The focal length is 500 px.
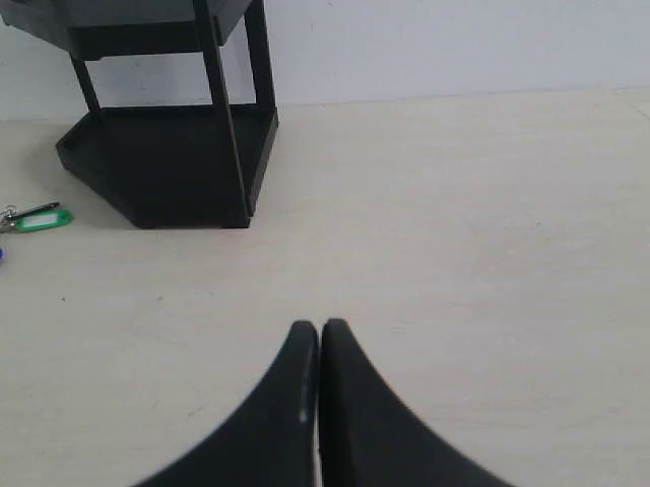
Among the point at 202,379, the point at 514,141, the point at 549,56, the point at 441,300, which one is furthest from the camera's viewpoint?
the point at 549,56

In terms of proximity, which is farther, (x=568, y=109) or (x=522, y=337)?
(x=568, y=109)

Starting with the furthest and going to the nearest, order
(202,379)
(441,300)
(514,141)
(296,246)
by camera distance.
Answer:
(514,141) > (296,246) > (441,300) > (202,379)

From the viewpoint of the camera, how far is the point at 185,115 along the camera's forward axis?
0.63 m

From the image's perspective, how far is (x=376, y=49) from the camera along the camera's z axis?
635 millimetres

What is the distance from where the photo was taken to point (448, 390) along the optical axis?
30.5 centimetres

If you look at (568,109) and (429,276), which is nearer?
(429,276)

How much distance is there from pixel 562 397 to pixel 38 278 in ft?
1.30

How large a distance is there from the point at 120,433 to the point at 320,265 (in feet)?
0.61

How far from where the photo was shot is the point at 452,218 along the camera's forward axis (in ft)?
1.47

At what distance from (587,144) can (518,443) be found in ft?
1.25

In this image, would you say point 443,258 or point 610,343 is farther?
point 443,258

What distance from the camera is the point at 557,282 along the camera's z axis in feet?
1.23

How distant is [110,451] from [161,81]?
49.6cm

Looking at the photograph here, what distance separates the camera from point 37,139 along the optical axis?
2.081 ft

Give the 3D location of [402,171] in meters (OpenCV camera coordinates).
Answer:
(0.082, -0.053, 0.522)

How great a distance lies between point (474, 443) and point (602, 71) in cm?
56.5

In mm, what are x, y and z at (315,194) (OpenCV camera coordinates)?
(-8, -29, 498)

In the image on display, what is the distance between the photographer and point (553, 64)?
64.8 cm

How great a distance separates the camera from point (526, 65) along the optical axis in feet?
2.13

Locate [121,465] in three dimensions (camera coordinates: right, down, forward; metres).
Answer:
(-0.112, 0.134, 0.280)

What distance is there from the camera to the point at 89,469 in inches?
10.96

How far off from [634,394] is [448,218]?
198 millimetres
